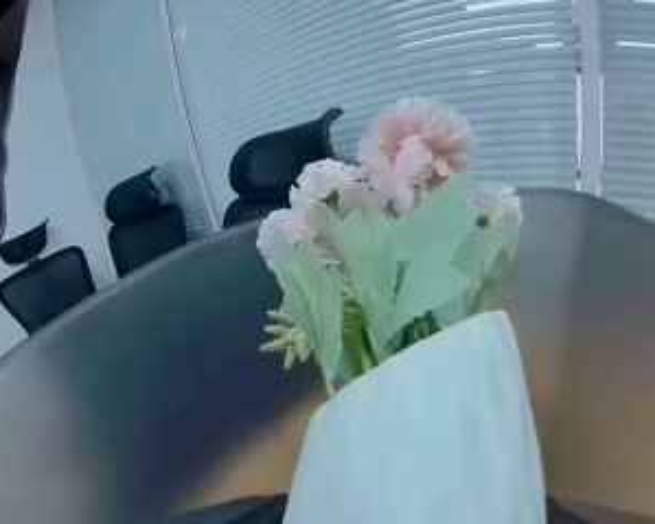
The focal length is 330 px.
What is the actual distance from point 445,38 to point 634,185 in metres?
0.450

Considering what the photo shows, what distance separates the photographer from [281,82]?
0.830 m

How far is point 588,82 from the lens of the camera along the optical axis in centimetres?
44.7

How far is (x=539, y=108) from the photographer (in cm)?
52.2

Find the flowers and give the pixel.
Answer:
(382, 240)

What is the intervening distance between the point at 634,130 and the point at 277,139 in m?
0.699

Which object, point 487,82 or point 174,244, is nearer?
point 487,82

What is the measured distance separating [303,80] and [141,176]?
73.1cm

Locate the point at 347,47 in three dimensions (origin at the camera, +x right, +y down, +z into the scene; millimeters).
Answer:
(22, -471, 701)

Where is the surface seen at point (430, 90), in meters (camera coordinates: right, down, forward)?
(0.188, -0.350, 0.633)

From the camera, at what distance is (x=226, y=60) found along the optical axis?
0.904m

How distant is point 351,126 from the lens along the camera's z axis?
29.97 inches

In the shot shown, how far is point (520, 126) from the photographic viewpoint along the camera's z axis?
0.553 metres

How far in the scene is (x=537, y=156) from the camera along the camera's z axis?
0.550 metres

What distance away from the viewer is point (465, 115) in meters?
0.608

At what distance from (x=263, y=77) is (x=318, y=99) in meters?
0.183
